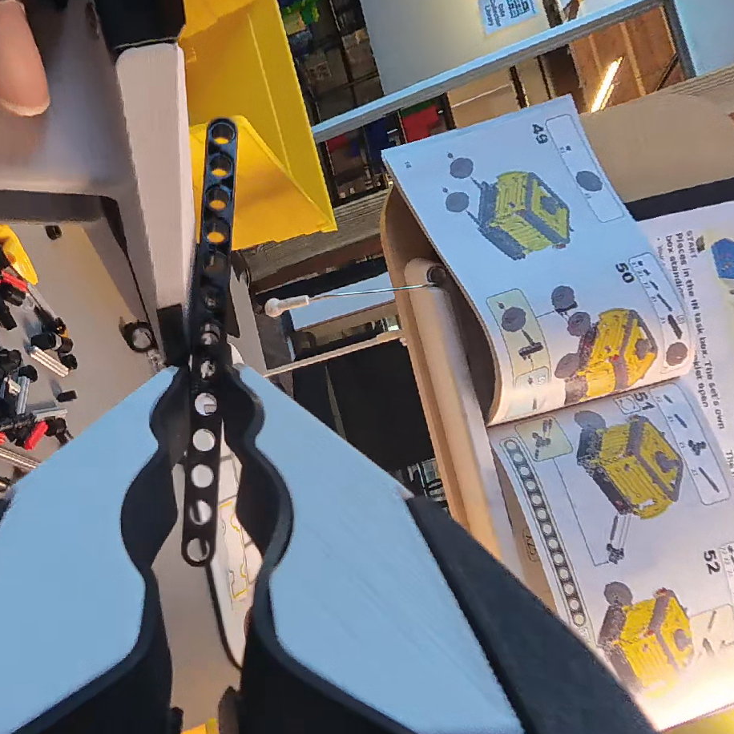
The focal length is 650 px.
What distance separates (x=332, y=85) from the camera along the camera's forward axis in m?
4.988

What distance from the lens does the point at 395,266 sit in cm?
39.5

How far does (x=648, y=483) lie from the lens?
1.302 ft

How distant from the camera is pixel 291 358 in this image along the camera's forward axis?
11.875 feet

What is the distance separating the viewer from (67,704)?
0.188 ft

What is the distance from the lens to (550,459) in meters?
0.385

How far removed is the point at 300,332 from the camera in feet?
13.582

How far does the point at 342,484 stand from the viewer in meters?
0.098

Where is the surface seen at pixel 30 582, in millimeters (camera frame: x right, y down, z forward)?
(-41, 26, 70)

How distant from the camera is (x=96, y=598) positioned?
0.229 ft
